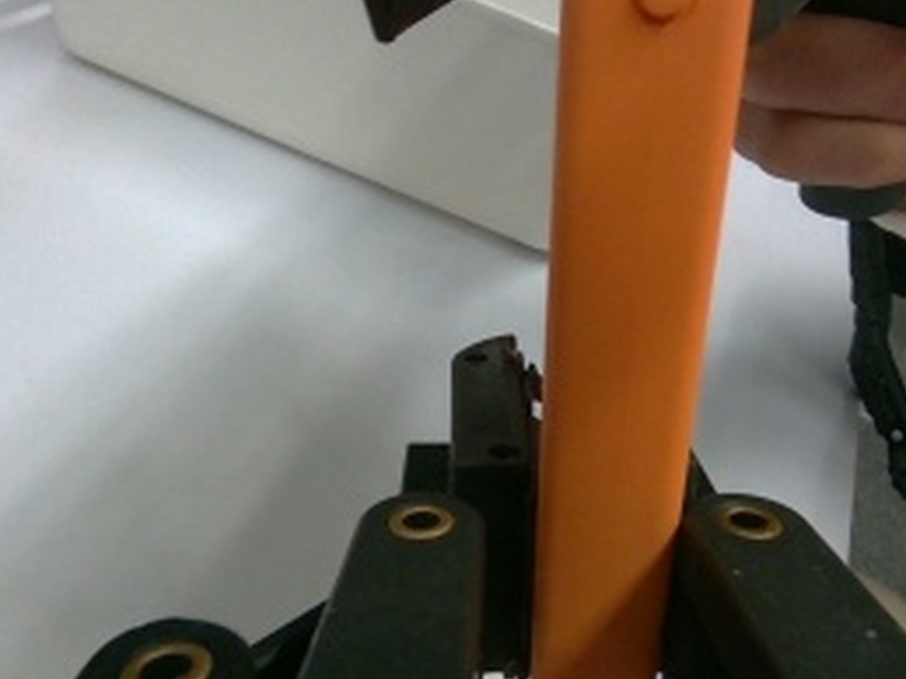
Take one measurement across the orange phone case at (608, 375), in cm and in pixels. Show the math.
Physical span ≈ 1.3 cm
Endpoints: (546, 372), (696, 380)
Apparent span = √((696 − 546)² + (380 − 372)²) = 150 px
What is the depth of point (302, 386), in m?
0.258
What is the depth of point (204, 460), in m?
0.231
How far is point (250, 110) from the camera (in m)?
0.334
